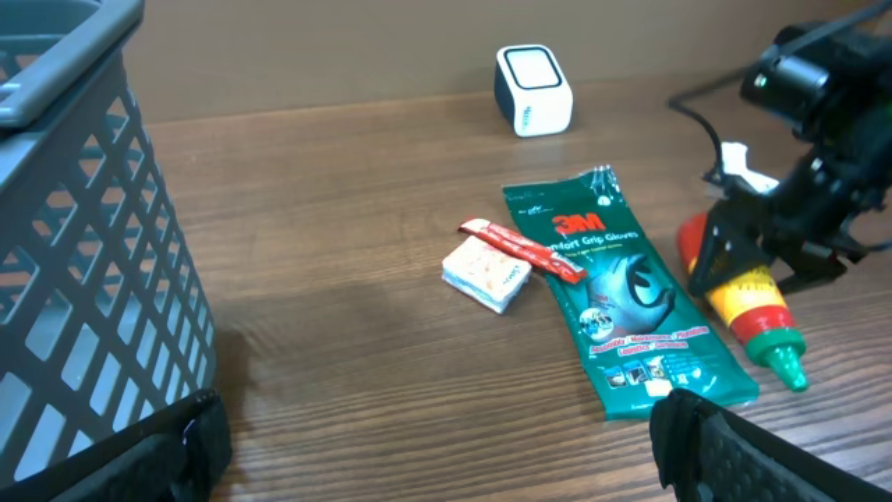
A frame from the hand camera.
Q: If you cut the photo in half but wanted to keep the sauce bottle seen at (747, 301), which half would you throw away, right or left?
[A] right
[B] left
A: B
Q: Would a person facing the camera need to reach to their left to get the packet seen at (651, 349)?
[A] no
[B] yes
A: B
